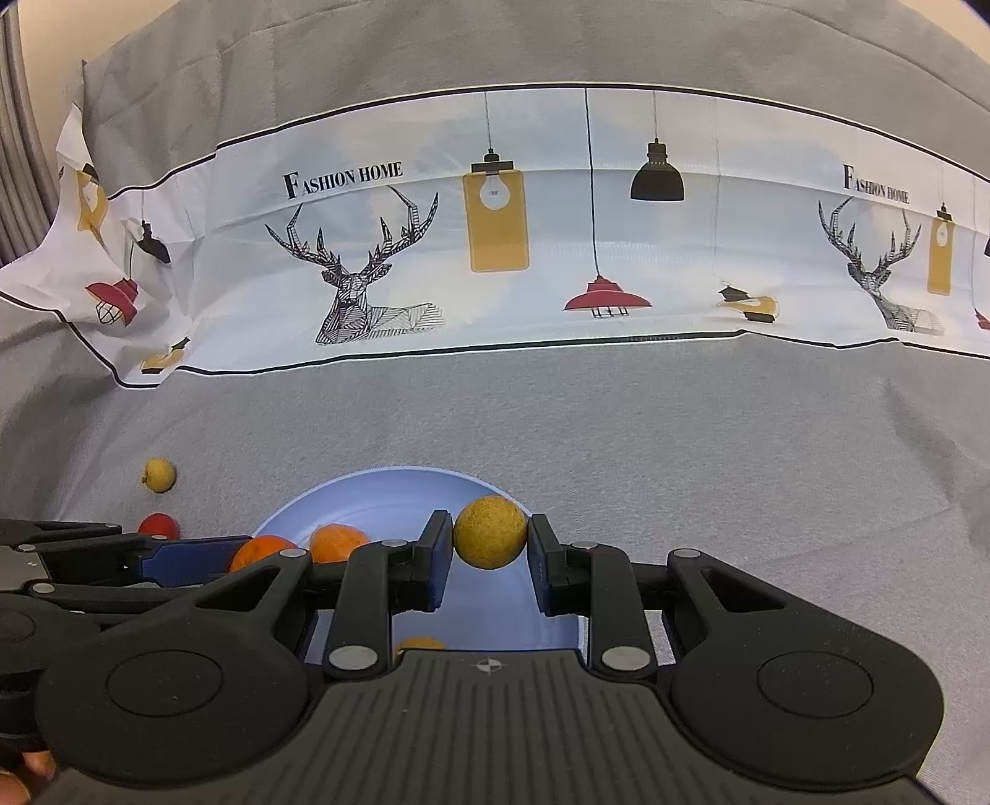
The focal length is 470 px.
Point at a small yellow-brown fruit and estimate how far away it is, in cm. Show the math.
Pixel: (489, 529)
Edges: (463, 560), (517, 506)
Apparent size = sqrt((517 - 463)^2 + (560 - 506)^2) = 76 px
Actual size ≈ 2.4 cm
Distance = focal length * actual size / apparent size = 470 * 2.4 / 76 = 14.8 cm
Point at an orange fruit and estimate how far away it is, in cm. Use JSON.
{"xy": [331, 543], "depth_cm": 23.3}
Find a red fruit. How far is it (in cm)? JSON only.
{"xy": [156, 524], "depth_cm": 25.2}
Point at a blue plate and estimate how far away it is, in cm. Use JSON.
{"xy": [489, 610], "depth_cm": 22.7}
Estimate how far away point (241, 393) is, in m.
0.372
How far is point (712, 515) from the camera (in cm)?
25.4
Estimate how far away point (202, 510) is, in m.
0.287
